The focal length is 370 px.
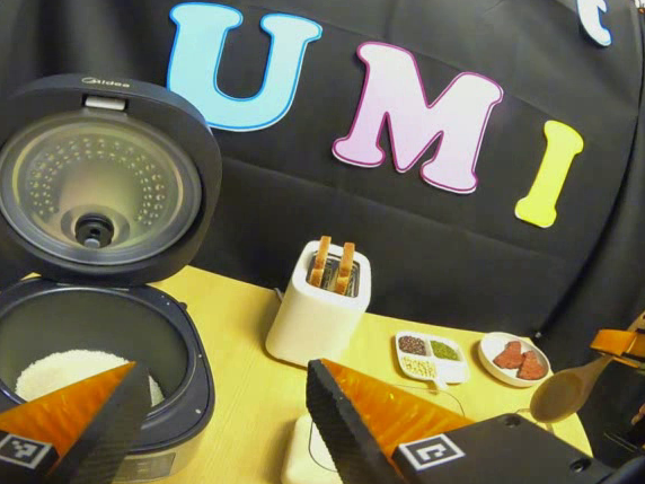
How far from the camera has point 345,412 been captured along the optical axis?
4.30 inches

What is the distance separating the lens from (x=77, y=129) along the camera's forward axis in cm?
22.3

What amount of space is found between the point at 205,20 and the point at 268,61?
6.90 inches

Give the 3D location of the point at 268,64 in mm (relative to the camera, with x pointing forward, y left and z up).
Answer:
(644, 91, 405)

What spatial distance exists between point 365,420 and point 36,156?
0.319 meters

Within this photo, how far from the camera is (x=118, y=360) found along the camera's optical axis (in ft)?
1.211

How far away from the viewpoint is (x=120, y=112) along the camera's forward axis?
22.1 centimetres

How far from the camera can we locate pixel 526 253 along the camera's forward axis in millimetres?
844

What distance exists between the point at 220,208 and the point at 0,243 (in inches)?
20.20

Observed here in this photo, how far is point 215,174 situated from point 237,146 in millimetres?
440

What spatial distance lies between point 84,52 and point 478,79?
2.926ft

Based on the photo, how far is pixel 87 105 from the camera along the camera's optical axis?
0.206 meters

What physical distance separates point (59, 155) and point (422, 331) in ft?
2.485

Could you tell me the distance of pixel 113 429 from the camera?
0.288 ft

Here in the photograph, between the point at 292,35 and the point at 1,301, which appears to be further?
the point at 292,35

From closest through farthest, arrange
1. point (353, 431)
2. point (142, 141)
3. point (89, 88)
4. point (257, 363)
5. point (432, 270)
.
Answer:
point (353, 431), point (89, 88), point (142, 141), point (257, 363), point (432, 270)

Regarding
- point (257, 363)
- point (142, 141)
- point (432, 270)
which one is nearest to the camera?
point (142, 141)

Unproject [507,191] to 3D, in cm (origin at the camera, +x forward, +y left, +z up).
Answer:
(78.1, -45.5, 11.9)

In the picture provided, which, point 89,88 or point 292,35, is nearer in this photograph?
point 89,88

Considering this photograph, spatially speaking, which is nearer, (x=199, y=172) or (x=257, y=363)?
(x=199, y=172)

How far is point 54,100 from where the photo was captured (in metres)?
0.190

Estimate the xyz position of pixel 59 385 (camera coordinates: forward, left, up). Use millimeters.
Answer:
(299, 278, -200)

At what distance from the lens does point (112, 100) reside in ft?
0.695
